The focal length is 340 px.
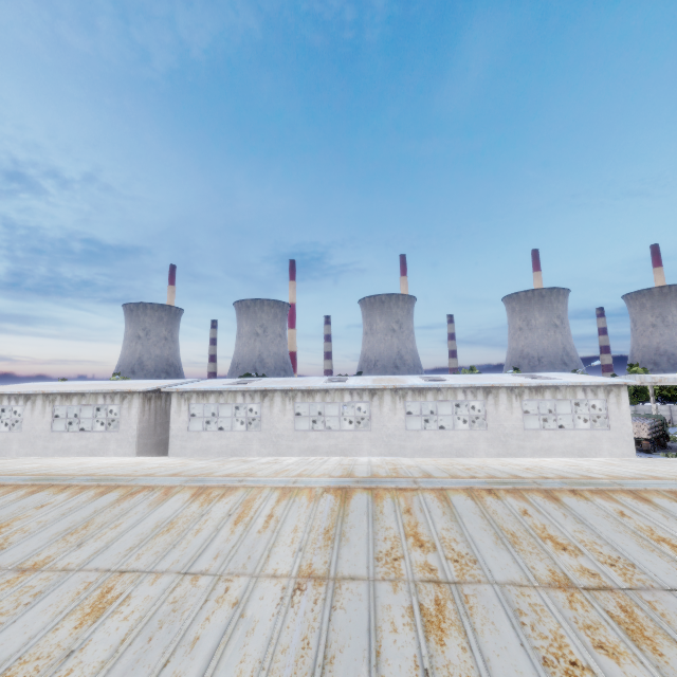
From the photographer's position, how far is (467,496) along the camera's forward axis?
7.40m

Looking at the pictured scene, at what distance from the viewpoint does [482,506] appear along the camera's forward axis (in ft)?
22.8

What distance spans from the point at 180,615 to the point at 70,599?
5.54 feet

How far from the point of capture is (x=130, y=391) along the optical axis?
85.2ft

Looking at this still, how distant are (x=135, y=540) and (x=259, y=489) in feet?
8.75

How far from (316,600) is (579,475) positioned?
8116 millimetres

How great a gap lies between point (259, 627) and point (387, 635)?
1.53m

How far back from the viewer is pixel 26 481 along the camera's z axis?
8.90 meters

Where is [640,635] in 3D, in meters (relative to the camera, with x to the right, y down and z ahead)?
(3.43, 3.37, 3.85)

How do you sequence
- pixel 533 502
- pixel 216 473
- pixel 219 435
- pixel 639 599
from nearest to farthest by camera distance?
pixel 639 599
pixel 533 502
pixel 216 473
pixel 219 435

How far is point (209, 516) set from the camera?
6805 millimetres

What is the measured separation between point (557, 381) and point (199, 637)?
26199 millimetres

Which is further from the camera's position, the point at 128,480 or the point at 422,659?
the point at 128,480

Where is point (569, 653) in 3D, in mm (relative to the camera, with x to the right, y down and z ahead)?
(2494, 3396, 3652)

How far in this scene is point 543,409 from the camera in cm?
3378

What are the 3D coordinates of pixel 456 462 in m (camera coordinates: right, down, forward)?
(4.33, 4.56, 12.41)

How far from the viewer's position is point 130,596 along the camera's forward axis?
4664mm

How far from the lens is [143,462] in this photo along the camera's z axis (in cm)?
1305

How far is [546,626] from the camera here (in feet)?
13.1

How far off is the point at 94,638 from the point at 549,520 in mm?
7204

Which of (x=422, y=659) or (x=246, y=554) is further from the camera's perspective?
(x=246, y=554)

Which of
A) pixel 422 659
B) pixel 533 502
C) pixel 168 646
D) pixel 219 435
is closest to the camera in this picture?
pixel 422 659
